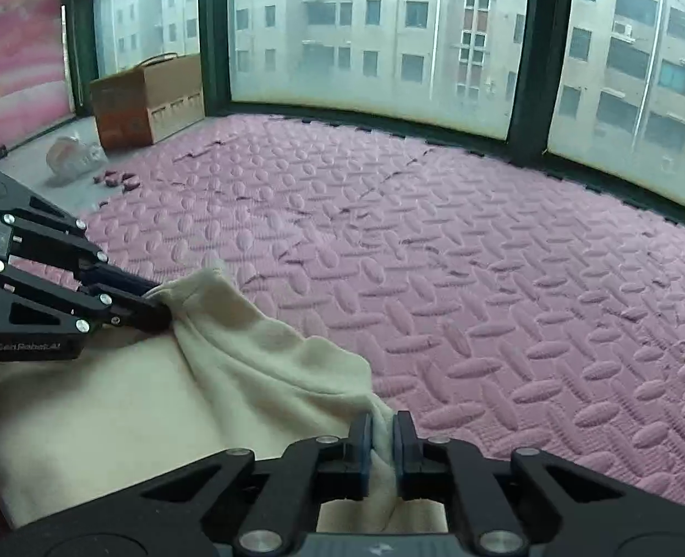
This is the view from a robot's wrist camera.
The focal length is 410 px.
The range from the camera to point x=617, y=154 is 46.0 cm.
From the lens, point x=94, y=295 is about 18.8 cm away.
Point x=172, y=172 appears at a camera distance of 48.1 cm.
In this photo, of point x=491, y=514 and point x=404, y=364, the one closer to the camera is point x=491, y=514.
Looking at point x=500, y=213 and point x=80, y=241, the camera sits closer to point x=80, y=241.
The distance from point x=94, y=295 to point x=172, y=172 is 33.7 cm.
